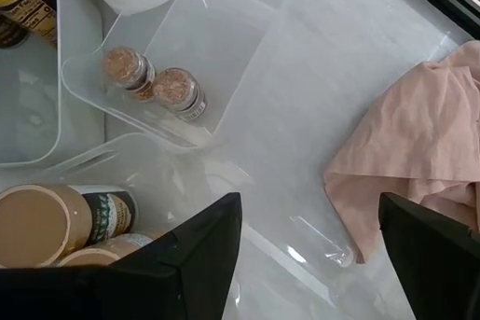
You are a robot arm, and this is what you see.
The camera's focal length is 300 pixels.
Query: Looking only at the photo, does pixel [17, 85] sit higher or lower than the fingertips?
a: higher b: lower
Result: a
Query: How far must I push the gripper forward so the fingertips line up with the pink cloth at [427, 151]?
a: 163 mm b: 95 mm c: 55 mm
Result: a
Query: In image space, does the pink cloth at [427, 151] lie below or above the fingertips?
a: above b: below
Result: a
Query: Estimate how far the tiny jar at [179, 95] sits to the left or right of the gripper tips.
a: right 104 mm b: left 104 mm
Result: b
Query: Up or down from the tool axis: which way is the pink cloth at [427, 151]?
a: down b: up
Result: a
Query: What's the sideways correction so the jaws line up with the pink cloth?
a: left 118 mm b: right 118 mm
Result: b
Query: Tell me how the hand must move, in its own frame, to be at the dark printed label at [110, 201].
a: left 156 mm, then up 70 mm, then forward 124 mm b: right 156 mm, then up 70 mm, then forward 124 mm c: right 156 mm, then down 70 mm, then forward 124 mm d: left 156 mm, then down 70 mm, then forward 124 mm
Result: d
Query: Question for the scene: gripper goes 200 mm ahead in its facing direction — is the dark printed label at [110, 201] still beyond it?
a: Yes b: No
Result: b
